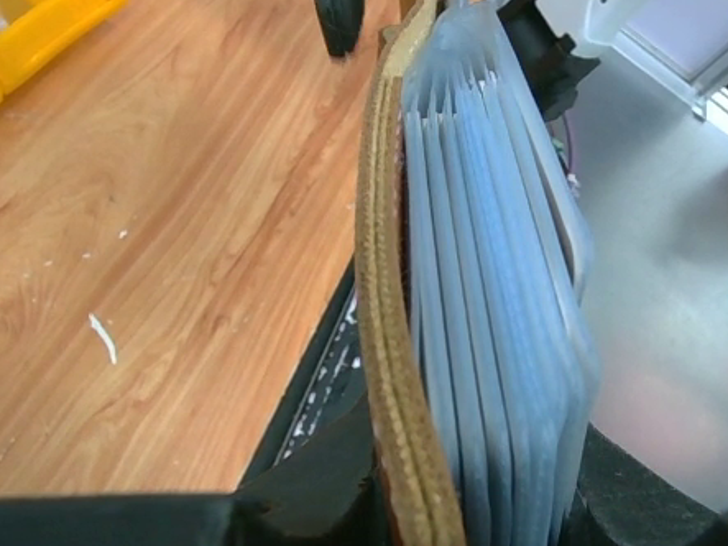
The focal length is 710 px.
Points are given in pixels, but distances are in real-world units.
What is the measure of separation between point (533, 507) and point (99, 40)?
54.9 centimetres

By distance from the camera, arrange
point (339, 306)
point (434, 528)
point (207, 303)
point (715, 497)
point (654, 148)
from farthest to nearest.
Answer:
point (654, 148) → point (715, 497) → point (339, 306) → point (207, 303) → point (434, 528)

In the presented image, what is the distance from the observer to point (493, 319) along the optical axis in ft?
0.224

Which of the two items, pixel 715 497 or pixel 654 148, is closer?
pixel 715 497

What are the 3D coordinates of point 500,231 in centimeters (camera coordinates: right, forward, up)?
(1.4, 7.2, 0.4)

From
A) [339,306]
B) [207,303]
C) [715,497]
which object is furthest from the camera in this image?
[715,497]

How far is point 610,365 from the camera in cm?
59.4

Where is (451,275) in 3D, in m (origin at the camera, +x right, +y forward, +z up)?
(0.009, 0.071, 0.000)

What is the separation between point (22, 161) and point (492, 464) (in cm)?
47.9

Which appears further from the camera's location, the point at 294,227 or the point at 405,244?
the point at 294,227

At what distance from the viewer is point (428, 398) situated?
6.6 cm

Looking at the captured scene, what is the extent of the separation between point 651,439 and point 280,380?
32.2 centimetres

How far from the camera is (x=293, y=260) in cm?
52.1

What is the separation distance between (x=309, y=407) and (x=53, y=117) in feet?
0.824

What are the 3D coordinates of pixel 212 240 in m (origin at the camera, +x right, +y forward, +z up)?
(-0.099, 0.505, 0.021)

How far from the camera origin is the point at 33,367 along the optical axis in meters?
0.429

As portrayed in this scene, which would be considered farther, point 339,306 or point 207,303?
point 339,306

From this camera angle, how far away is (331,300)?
0.520 meters

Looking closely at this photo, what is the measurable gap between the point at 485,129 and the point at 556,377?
3.0 cm

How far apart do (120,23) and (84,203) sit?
0.155 meters

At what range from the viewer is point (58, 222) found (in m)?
0.471

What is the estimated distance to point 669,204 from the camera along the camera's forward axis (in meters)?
0.729

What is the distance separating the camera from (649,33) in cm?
83.2
